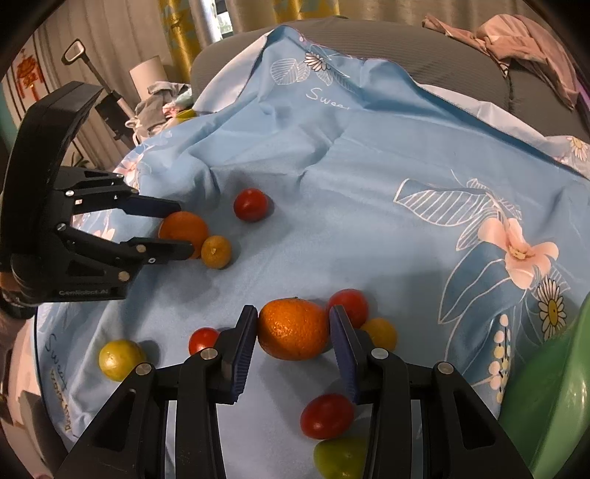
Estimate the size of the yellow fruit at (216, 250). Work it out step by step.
Actual size ≈ 2.6 cm
Edge pixels: (216, 235), (216, 268)
Size in the image = 268 - 235 = 33 px
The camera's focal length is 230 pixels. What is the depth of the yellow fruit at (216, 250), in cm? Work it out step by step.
Depth = focal length · actual size / size in the image = 230 · 2.6 / 33 = 18.1 cm
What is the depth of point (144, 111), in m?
0.454
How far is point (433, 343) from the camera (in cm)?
12.1
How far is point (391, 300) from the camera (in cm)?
14.5
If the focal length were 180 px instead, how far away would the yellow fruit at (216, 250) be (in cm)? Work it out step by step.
Depth = focal length · actual size / size in the image = 180 · 2.6 / 33 = 14.2 cm
